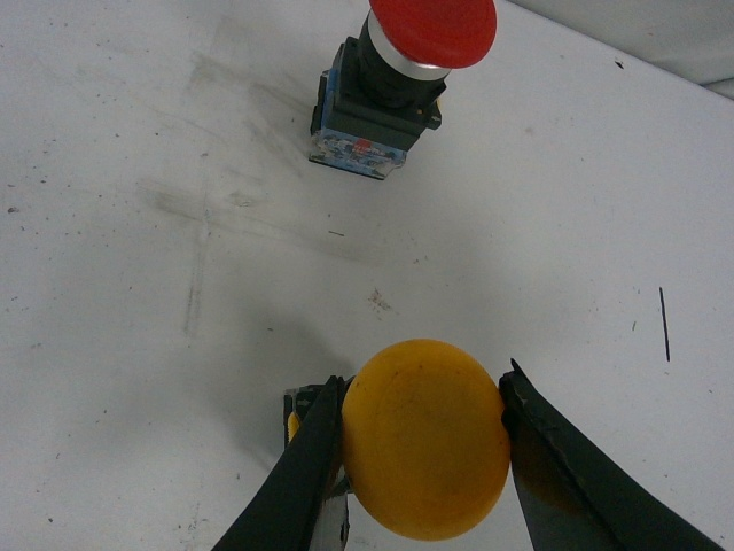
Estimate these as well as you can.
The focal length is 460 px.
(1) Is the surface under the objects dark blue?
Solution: No, it's whitish grey
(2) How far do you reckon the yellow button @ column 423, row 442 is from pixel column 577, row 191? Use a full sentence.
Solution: Taking depth into account, the yellow button @ column 423, row 442 and pixel column 577, row 191 are 0.185 m apart.
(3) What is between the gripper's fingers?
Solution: A button with a yellow-orange cap
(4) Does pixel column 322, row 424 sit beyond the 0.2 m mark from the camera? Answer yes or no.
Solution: No.
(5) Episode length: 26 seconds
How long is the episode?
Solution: 26 seconds
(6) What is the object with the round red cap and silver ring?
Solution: A push button switch
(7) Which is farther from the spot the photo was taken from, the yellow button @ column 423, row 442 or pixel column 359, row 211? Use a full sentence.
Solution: Of the yellow button @ column 423, row 442 and pixel column 359, row 211, the one with the larger depth is pixel column 359, row 211.
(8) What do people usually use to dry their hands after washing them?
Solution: A towel
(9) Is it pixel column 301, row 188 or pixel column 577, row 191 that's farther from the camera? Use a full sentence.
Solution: Of pixel column 301, row 188 and pixel column 577, row 191, the one farther from the camera is pixel column 577, row 191.
